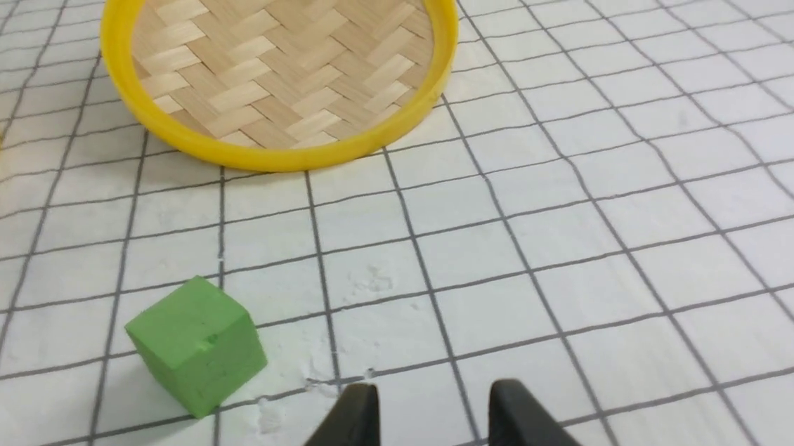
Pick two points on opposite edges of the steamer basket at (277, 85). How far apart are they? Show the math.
True span ≈ 19.5 cm
Edges: (115, 85), (443, 85)
Span in the image = 443 - 115 = 328 px
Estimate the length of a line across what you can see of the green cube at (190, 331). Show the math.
True span ≈ 4.6 cm
Edges: (163, 298), (237, 388)
Span in the image = √((237 - 163)² + (388 - 298)²) = 117 px
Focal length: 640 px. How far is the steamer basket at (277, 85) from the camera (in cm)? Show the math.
Distance = focal length × true span / span in the image = 640 × 19.5 / 328 = 38.0 cm
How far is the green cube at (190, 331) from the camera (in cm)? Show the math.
Distance = focal length × true span / span in the image = 640 × 4.6 / 117 = 25.2 cm
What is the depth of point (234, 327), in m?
0.241
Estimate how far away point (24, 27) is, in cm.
56.1
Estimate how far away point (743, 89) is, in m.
0.396
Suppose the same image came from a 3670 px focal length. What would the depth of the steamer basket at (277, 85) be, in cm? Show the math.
Distance = focal length × true span / span in the image = 3670 × 19.5 / 328 = 218.2 cm
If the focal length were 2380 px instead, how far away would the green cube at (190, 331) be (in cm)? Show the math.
Distance = focal length × true span / span in the image = 2380 × 4.6 / 117 = 93.6 cm
